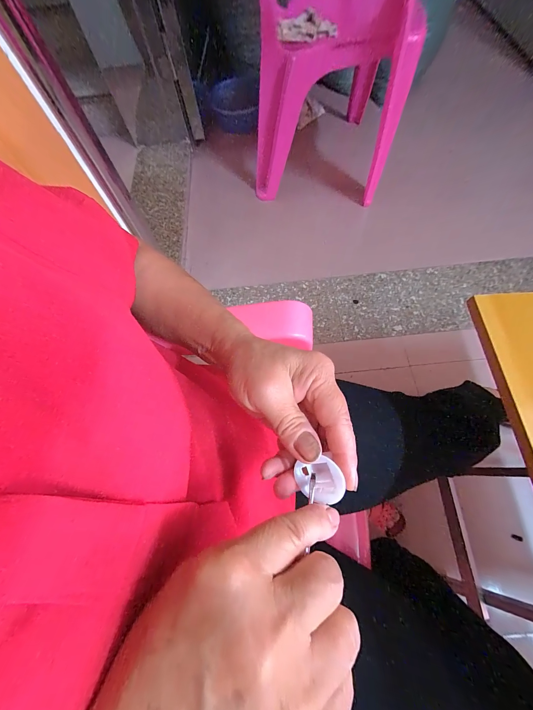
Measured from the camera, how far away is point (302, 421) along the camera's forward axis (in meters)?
0.173

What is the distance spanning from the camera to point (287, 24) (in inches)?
30.19

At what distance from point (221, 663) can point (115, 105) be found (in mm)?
1611

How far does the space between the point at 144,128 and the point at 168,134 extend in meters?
0.103

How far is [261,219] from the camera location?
59.49 inches

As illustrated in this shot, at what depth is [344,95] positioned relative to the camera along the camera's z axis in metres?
1.169

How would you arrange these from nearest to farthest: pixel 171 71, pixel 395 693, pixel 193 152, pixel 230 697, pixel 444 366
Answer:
pixel 230 697
pixel 395 693
pixel 444 366
pixel 171 71
pixel 193 152

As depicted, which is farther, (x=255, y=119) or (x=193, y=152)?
(x=193, y=152)

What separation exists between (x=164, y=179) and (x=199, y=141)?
268 millimetres

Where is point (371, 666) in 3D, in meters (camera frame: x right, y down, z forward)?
(0.119, 0.353, 0.303)

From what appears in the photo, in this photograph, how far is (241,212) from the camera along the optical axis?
142.8 centimetres

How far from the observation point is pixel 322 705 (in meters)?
0.097

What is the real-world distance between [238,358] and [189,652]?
14.2 centimetres

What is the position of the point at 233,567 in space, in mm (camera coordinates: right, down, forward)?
(-13, 85, 107)

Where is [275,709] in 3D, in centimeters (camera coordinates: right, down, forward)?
(0.3, 11.7, 8.9)

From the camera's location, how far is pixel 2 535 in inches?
4.11

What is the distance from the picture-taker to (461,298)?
33.04 inches

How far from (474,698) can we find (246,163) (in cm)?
144.5

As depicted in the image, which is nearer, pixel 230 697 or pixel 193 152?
pixel 230 697

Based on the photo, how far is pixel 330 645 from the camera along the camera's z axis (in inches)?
4.24

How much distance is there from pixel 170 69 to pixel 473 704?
64.94 inches

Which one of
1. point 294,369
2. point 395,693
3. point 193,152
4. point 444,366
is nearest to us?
point 294,369

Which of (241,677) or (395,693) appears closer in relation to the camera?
(241,677)
